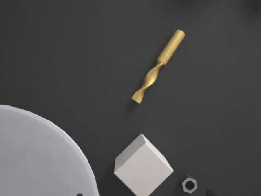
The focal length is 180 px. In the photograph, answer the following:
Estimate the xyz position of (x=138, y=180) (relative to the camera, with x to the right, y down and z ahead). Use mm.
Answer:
(7, 76, 171)

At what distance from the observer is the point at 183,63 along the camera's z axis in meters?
0.213

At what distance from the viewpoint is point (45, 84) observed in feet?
0.680

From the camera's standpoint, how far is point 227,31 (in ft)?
0.703

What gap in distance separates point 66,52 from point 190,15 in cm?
14.7

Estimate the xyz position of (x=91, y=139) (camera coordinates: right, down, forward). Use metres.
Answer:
(-0.044, 0.047, 0.211)

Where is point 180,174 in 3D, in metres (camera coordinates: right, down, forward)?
(0.059, 0.090, 0.216)

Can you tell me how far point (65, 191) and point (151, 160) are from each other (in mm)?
107

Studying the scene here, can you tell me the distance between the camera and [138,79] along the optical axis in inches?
8.32

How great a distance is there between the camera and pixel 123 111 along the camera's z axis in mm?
211

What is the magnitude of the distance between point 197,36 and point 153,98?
0.088 m

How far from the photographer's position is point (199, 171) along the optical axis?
0.216 meters

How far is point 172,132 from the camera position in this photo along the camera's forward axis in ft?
0.703

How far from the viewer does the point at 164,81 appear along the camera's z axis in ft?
0.697

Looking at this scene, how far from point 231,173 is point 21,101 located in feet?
0.840

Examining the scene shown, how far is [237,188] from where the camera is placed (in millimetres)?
219

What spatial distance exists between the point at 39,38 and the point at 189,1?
17.5 cm
